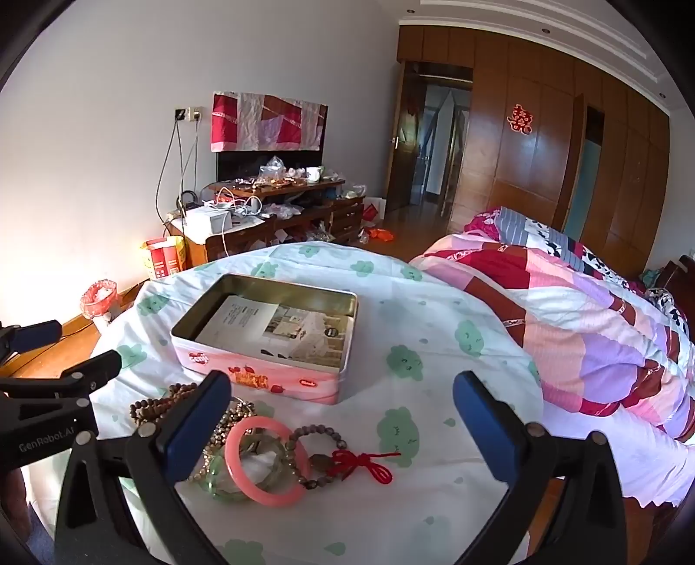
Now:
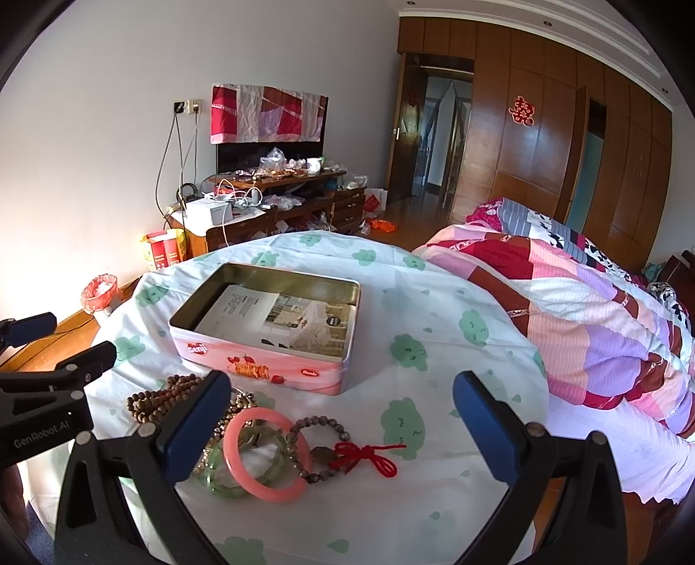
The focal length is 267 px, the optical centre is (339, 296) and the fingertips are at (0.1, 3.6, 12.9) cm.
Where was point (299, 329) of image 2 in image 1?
[298, 340]
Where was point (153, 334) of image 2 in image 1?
[155, 342]
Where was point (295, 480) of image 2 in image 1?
[294, 486]
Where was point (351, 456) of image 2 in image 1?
[347, 463]
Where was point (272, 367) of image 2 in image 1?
[271, 376]
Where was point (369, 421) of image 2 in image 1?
[365, 429]
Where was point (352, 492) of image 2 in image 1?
[348, 497]
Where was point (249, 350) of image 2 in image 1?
[249, 360]
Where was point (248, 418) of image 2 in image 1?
[248, 426]
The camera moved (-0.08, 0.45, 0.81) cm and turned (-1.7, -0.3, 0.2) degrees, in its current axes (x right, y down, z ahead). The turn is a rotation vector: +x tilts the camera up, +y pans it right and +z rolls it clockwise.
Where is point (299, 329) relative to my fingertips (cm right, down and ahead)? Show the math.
Same point in image 1: (298, 340)
Lens distortion: small
Corrected for the turn = (298, 340) rotated by (1.7, 0.3, -0.2) degrees = (300, 332)
Shift in y = 332 − 329 = 3 px, too small to triangulate
Depth ≈ 32.4 cm
Right of the camera = (x − centre x) × depth / focal length = (299 − 339) × 32.4 / 267 = -4.9 cm
Down from the camera = (y − centre y) × depth / focal length = (329 − 296) × 32.4 / 267 = 4.0 cm
Offset = (right, down, depth) − fingertips = (-4.9, 4.0, 32.4) − (0.1, 3.6, 12.9) = (-5.0, 0.4, 19.5) cm
Between the fingers? no
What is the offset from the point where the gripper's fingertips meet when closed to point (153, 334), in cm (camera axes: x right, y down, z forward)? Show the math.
Same point in image 1: (155, 342)
Lens distortion: too large to triangulate
Depth ≈ 26.7 cm
Right of the camera ≈ -22.8 cm
Down from the camera ≈ 4.6 cm
Offset = (right, down, depth) − fingertips = (-22.8, 4.6, 26.7) − (0.1, 3.6, 12.9) = (-22.9, 1.0, 13.8) cm
Between the fingers? no
